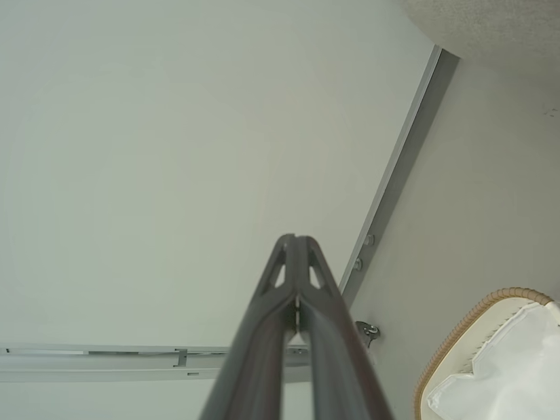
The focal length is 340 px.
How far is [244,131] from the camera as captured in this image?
671mm

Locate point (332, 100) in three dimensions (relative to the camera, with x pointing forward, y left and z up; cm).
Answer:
(66.4, -10.4, 21.6)

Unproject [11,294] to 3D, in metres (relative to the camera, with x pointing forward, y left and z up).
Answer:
(0.762, 0.621, -0.195)

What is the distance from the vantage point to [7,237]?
0.69m

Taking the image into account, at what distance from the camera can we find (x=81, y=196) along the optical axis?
0.68 m

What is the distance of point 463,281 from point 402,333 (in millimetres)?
221

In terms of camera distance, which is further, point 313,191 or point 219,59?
point 313,191

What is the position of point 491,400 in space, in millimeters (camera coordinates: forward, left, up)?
(443, -292, -264)

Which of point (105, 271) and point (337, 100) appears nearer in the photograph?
point (337, 100)

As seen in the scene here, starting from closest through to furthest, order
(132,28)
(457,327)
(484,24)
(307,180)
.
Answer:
(484,24) < (457,327) < (132,28) < (307,180)

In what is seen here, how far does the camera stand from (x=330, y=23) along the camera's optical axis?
0.59 metres

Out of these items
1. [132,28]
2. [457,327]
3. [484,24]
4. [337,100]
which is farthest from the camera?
[337,100]

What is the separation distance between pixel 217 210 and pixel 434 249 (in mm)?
471

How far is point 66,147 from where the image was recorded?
62.8cm

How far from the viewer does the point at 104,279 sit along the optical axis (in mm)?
788

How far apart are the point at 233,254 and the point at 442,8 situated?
652 millimetres

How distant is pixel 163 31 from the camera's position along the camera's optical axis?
0.57 m

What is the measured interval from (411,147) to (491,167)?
0.24 metres

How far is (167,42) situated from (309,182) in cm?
38.6

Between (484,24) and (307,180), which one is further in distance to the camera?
(307,180)

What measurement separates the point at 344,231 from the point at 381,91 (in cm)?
33.6

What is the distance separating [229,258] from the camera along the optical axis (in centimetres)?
81.9

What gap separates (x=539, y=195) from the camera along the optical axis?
1.587 ft
